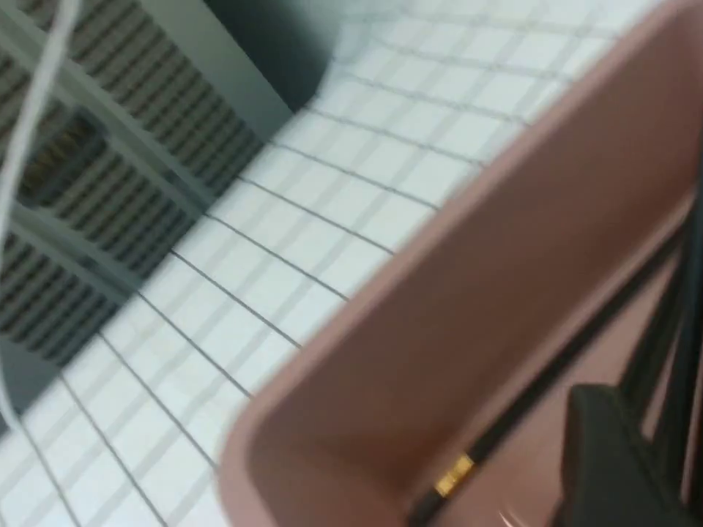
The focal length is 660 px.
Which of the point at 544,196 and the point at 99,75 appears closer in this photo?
the point at 544,196

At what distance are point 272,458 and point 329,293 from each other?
0.545 feet

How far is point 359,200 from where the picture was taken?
1.512ft

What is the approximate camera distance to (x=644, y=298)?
12.43 inches

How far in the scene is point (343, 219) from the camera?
0.46 m

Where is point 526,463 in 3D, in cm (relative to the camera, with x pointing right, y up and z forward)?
(7.9, -9.1, 29.6)

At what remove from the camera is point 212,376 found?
429 mm

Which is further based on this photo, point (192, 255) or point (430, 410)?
point (192, 255)

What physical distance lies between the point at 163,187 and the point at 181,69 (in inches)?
5.37

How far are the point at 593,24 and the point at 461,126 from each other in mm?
112

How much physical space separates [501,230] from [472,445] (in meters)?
0.11

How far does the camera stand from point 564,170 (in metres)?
0.28

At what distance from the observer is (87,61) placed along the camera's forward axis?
2.350ft

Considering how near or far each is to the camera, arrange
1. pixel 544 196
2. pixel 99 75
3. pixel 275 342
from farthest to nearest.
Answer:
pixel 99 75 → pixel 275 342 → pixel 544 196

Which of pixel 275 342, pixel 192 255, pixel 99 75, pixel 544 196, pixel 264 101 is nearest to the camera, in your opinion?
pixel 544 196

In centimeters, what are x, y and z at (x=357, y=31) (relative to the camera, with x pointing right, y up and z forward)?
(0.6, 21.2, 61.3)

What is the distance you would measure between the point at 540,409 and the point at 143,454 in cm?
24.7

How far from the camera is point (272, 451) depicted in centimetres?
26.7

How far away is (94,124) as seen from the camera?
0.73 m

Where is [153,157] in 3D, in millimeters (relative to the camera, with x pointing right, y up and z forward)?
(-224, 121, 786)

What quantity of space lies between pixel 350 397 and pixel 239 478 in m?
0.06

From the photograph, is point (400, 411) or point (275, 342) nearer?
point (400, 411)

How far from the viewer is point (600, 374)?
305 millimetres
